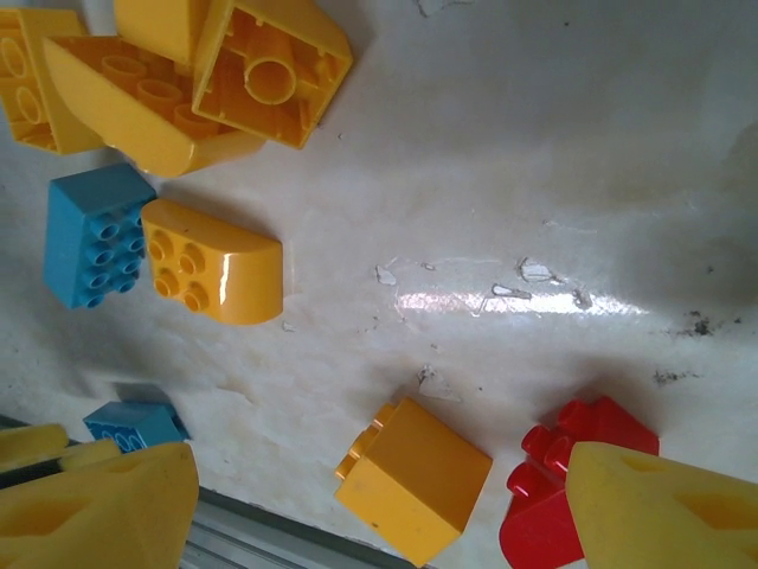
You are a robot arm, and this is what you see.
1. If a robot used the yellow lego at column 411, row 474's position as its estimate of where the small blue brick at column 96, row 237 is, which way would that estimate be off in the image, left or right?
(A) right
(B) left
A
2. Scanning this photo from top to bottom, which of the red lego at column 538, row 532 or the small blue brick at column 96, row 237 do you reach last?
(A) the red lego
(B) the small blue brick
A
3. Which of the gripper's sides, right or left, faces the red lego at column 538, row 532 from the wrist camera's view?
(A) left
(B) right
B
4. If the camera faces along -z, as in OpenGL, which would have the larger z coordinate, the small blue brick at column 96, row 237 or the red lego at column 538, row 532?
(A) the red lego
(B) the small blue brick
A
5. Does the left half of the photo contain more or less of the red lego at column 538, row 532 than the right half?
(A) less
(B) more
A
6. A horizontal line sweeps up the photo from the bottom edge. Which of the yellow lego at column 411, row 474 or the small blue brick at column 96, row 237 does it touch first?
(A) the small blue brick
(B) the yellow lego
B
